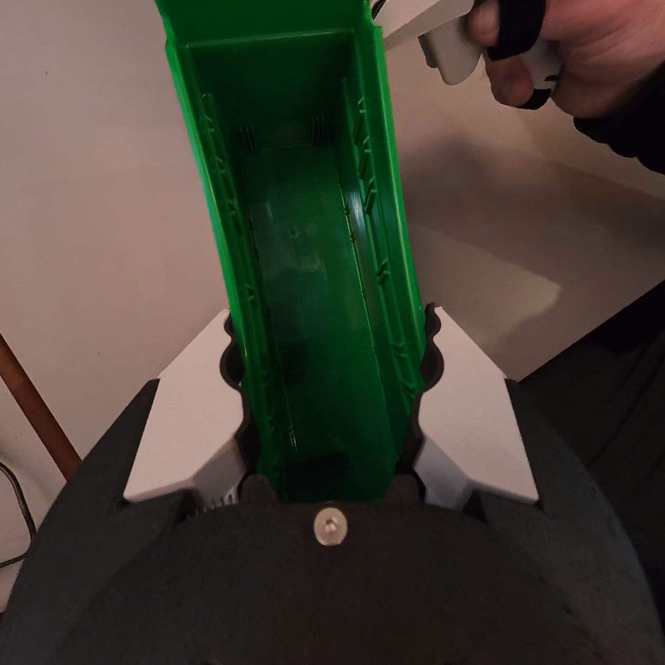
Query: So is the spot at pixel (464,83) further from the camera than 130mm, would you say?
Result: yes
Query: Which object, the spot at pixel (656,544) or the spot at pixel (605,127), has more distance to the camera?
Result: spot at pixel (656,544)
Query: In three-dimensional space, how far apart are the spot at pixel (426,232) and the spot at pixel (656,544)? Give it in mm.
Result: 353
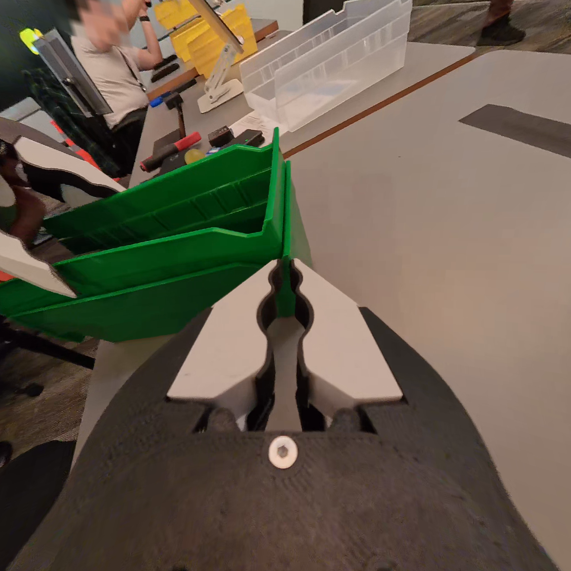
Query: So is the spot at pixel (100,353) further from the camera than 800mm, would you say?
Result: no
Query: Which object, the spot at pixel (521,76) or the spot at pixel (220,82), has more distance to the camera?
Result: spot at pixel (220,82)
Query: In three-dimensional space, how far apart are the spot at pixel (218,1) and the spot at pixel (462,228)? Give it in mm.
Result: 2135
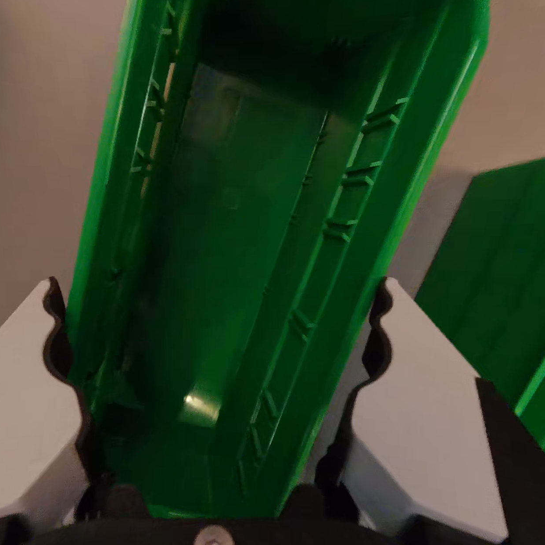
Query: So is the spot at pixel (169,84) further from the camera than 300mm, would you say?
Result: no
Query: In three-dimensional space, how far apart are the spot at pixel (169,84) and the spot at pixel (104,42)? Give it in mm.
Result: 74
